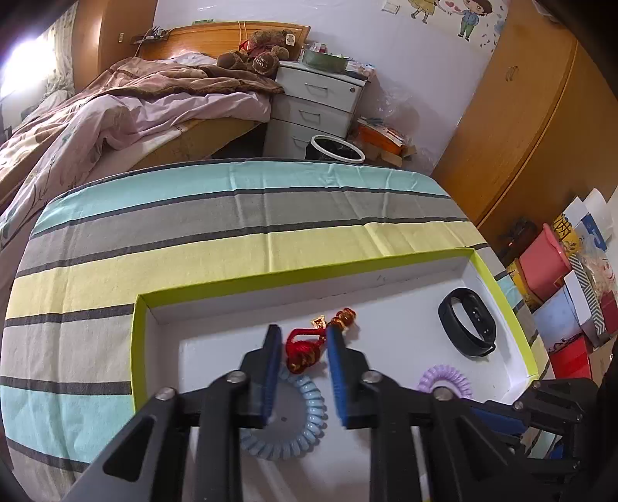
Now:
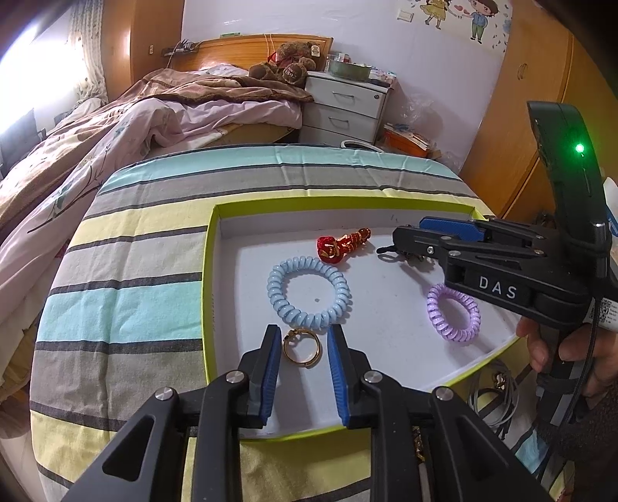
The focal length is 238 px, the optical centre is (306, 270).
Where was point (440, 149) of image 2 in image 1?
[414, 145]
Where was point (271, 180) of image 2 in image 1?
[220, 220]
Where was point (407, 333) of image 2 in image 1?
hidden
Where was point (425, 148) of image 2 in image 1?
[400, 143]
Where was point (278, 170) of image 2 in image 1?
[231, 202]
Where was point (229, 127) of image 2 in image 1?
[189, 123]
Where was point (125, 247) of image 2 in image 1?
[55, 332]
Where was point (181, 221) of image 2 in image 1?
[109, 293]
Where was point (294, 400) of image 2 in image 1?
out of view
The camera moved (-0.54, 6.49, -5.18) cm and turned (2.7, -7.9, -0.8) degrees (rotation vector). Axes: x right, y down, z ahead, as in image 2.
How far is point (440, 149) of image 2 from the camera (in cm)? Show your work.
Match in image 1: (414, 145)
Lens distortion: too large to triangulate
Depth by eye ~ 124.5 cm
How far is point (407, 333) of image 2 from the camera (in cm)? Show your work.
Match in image 1: hidden, so can't triangulate
Depth by eye ~ 14.8 cm
